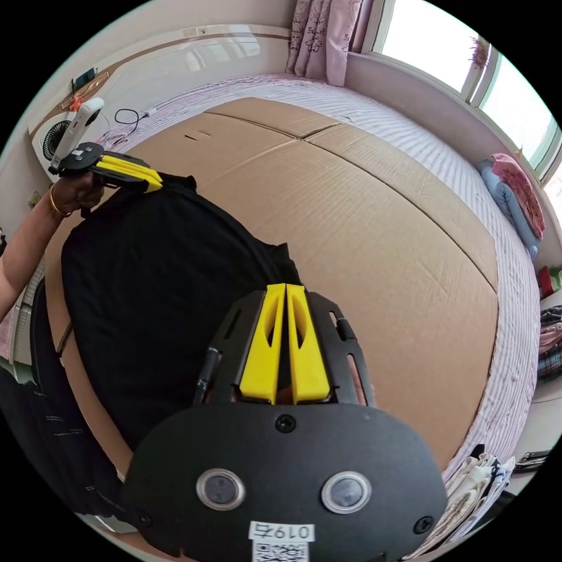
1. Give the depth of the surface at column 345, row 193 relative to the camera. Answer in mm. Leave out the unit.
381
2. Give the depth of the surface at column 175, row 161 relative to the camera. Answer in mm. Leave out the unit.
428
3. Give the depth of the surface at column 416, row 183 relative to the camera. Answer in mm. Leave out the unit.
439
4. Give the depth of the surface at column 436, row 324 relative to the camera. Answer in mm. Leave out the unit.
265
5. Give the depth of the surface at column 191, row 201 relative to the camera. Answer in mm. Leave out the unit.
332
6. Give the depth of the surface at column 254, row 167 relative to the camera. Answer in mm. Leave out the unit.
404
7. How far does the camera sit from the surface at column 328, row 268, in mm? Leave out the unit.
300
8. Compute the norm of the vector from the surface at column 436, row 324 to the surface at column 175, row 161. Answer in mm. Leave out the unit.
817
